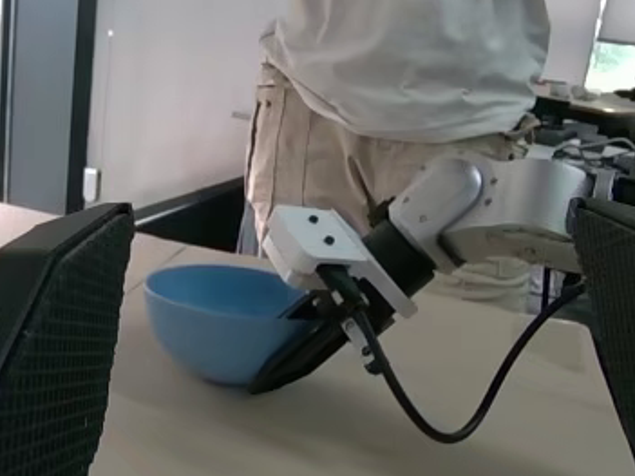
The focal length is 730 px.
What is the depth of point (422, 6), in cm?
84.8
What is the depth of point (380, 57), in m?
0.863
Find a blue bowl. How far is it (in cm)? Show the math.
Pixel: (217, 323)
Edges: (152, 326), (310, 326)
Size in pixels = 310 − 152 = 158 px
Physical size ≈ 10.0 cm
Distance from the camera = focal length × physical size / size in pixels = 730 × 10.0 / 158 = 46.2 cm
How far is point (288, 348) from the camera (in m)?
0.429
